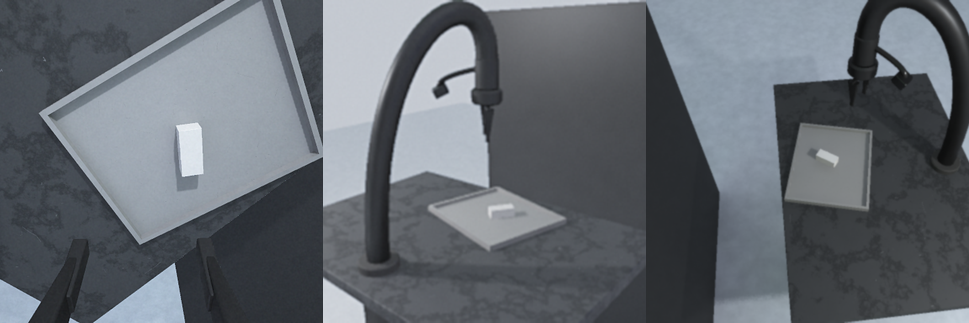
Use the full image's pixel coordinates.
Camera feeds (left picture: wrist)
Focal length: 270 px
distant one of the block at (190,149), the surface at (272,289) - the surface at (272,289)
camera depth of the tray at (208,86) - 33.8 centimeters
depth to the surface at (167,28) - 30.9 centimeters
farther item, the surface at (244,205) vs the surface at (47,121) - the surface at (244,205)
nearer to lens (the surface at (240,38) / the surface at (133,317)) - the surface at (240,38)
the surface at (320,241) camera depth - 68.3 centimeters
